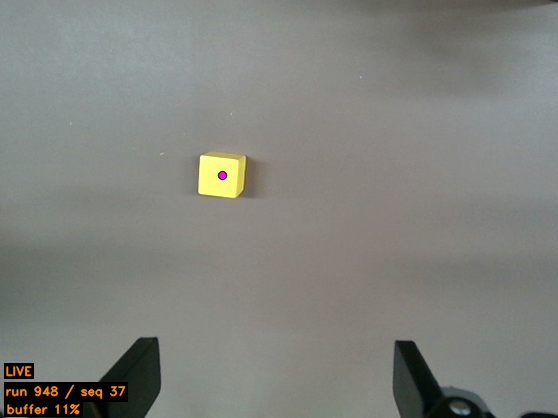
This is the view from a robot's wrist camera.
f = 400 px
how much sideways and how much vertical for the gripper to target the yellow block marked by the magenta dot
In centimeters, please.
Left: 9.1 cm, up: 5.8 cm.
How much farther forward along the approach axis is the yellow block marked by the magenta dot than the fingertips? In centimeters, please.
34.1 cm.
